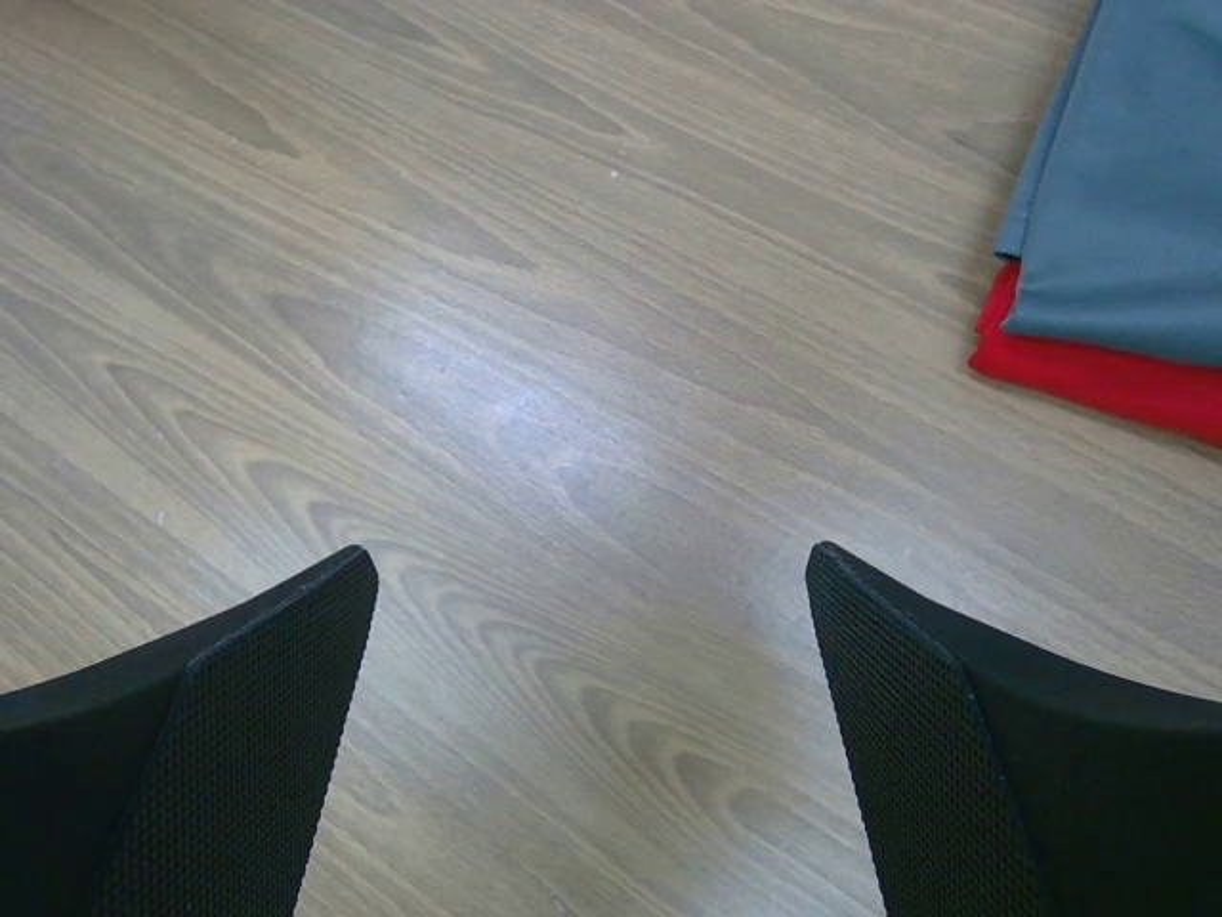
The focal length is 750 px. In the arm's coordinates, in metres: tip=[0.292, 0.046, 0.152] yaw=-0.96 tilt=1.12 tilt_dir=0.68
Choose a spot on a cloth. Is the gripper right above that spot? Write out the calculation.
Cloth: pixel (1114, 220)
Spot straight below the gripper: (653, 601)
Gap right in the image ≈ 0.158 m
Gap up in the image ≈ 0.115 m
Image right, in the arm's axes = (cos(yaw), sin(yaw)) = (cos(-0.96), sin(-0.96)) = (0.574, -0.819)
Image up, in the arm's axes = (-sin(yaw), cos(yaw)) = (0.819, 0.574)
Move = gap right * image right + gap up * image up = 0.158 * (0.574, -0.819) + 0.115 * (0.819, 0.574) = (0.185, -0.063) m
Target = tip + move = (0.292, 0.046) + (0.185, -0.063) = (0.477, -0.017) m
Distance to move = sqrt(0.185^2 + (-0.063)^2) = 0.195 m
Lined up (within 0.02 m)? 0.195 >= 0.02, so no
